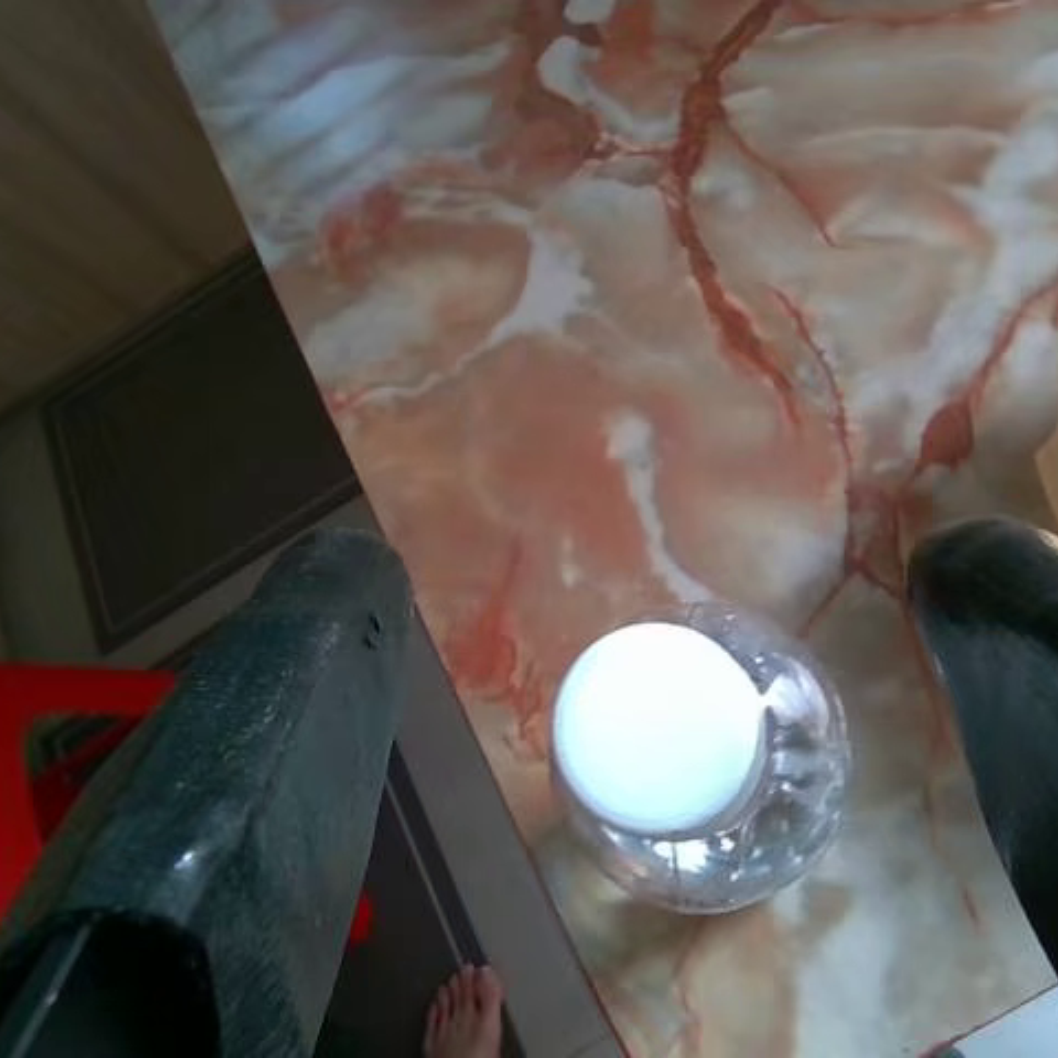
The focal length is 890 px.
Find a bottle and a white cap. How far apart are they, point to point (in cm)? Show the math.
Bottle: pixel (702, 754), depth: about 11.4 cm
White cap: pixel (657, 715), depth: about 11.7 cm
Difference across the image: about 0.7 cm
Depth difference = 11.7 - 11.4 = 0.3 cm
Total distance = sqrt(difference across the image^2 + depth difference^2) = sqrt(0.7^2 + 0.3^2) = 0.8 cm
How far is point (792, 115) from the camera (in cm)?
30.7
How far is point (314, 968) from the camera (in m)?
0.07
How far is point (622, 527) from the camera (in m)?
0.28
